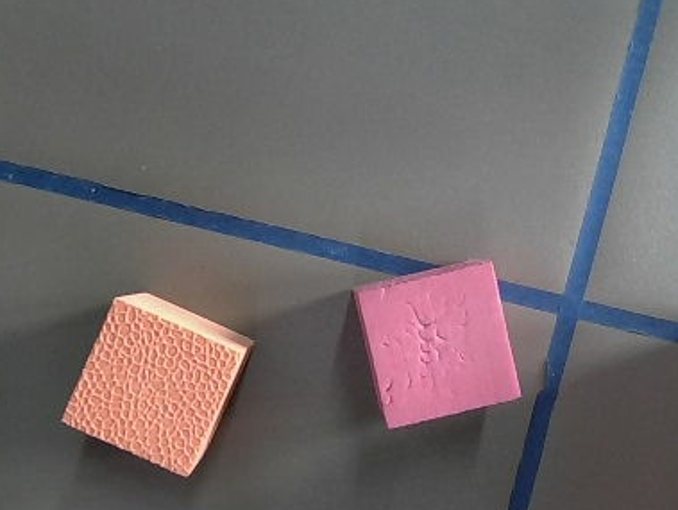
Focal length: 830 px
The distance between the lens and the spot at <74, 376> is 40.9 centimetres.
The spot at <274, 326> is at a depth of 41.1 centimetres.
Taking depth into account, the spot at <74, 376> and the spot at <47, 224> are 7.7 centimetres apart.
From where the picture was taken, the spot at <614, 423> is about 41.3 centimetres away.
